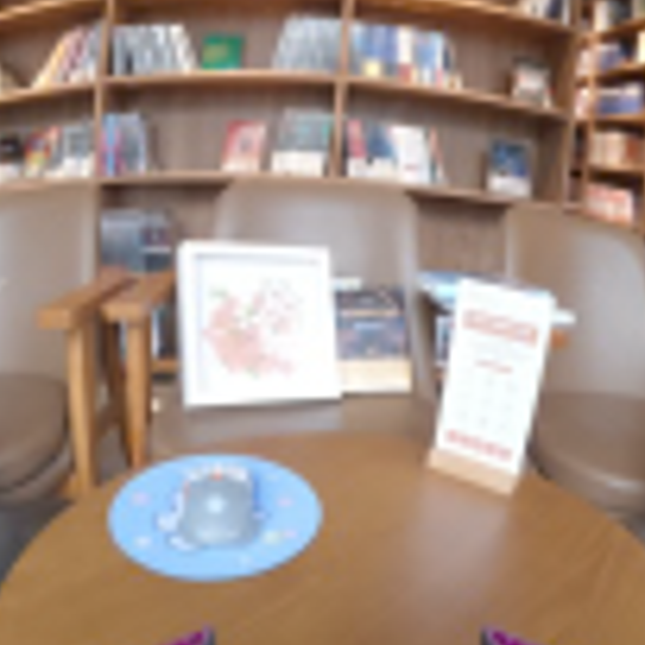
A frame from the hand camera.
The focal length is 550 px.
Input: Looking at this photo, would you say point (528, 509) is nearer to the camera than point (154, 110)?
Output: Yes
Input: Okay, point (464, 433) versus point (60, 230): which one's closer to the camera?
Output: The closer one is point (464, 433).
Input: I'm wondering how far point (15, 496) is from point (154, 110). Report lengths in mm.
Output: Around 1760 mm, point to point.
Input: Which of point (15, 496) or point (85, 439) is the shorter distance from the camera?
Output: Point (15, 496) is nearer.
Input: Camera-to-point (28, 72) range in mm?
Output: Approximately 1921 mm.
